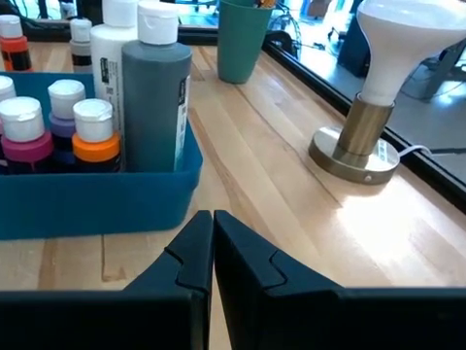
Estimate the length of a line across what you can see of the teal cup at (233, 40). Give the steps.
True size ≈ 7.0 cm
Endpoints: (217, 40), (261, 42)
Size in the image = √((261 - 217)² + (42 - 40)²) = 44 px
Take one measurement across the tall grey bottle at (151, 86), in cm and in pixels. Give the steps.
True size ≈ 4.6 cm
Endpoints: (123, 86), (188, 86)
Size in the image = 188 - 123 = 65 px
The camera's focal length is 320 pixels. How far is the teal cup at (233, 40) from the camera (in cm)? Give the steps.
Depth = focal length · true size / size in the image = 320 · 7.0 / 44 = 50.9 cm
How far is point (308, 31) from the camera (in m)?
4.471
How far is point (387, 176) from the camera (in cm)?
35.0
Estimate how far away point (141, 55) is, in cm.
20.4
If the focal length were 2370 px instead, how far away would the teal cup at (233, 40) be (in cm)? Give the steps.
Depth = focal length · true size / size in the image = 2370 · 7.0 / 44 = 377.0 cm
